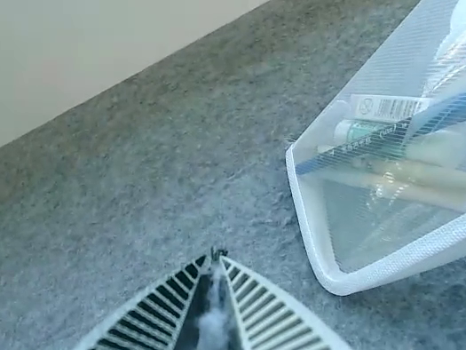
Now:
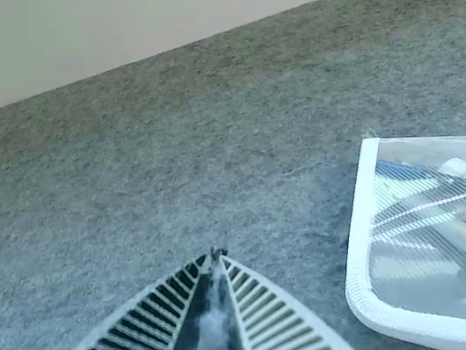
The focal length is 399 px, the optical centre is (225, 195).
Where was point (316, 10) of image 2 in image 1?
[232, 30]
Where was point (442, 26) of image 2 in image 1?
[337, 28]
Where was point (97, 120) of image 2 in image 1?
[57, 163]
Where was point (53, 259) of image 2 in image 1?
[44, 293]
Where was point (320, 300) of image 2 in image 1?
[274, 274]
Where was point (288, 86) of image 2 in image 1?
[220, 102]
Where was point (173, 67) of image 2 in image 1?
[117, 103]
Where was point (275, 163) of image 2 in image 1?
[220, 171]
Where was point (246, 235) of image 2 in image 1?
[206, 236]
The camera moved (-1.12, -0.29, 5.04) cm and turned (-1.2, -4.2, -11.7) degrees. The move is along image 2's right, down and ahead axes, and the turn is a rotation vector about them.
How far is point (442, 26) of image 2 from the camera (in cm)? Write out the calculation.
Same point in image 1: (337, 28)
Lens distortion: small
With the camera's turn undone = (337, 28) rotated by (1.2, 4.2, 11.7) degrees = (404, 44)
Parallax in x = 404 - 442 = -38 px
Pixels from centre = 404 - 225 = 179 px
Depth = (focal length * move right - pixels from centre * move ahead) / parallax = (399 * (-1.12) - 179 * 5.04) / (-38) = (-446.88 - 902.16) / (-38) = -1349.04 / (-38) = 35.5 cm
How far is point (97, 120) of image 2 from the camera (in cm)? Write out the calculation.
Same point in image 1: (57, 163)
Lens distortion: small
With the camera's turn undone = (57, 163) rotated by (1.2, 4.2, 11.7) degrees = (100, 126)
Parallax in y = 126 - 120 = 6 px, too small to triangulate
Depth ≈ 40.9 cm
